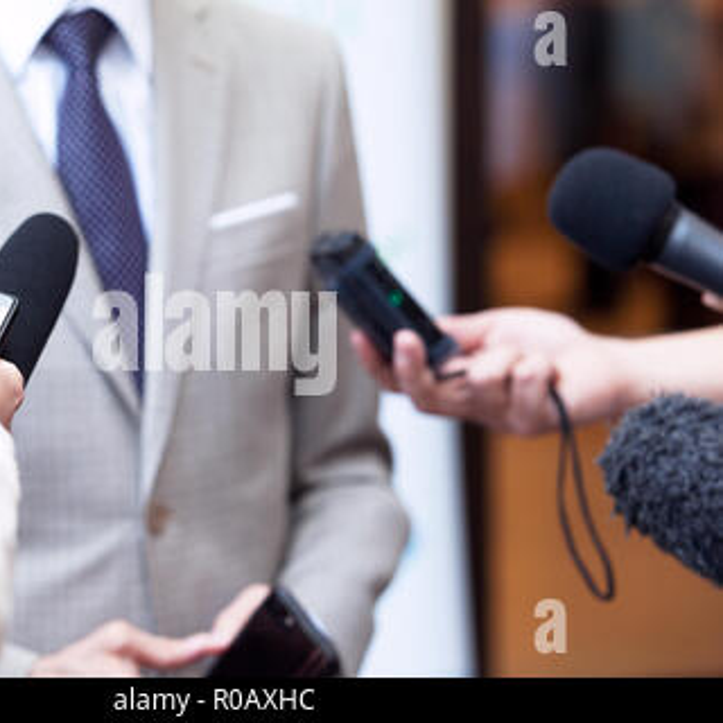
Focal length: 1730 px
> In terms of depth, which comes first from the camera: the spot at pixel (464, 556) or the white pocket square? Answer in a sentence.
That would be the white pocket square.
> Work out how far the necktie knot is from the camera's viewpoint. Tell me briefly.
Depth: 1.49 meters.
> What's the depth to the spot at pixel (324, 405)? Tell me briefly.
1.69 meters, roughly.
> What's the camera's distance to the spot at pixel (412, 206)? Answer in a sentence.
I'd say 2.19 meters.
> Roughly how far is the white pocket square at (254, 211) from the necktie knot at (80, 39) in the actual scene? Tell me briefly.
About 0.23 meters.
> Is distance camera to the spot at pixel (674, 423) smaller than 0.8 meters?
no
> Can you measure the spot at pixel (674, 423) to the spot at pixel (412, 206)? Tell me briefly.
0.96 meters
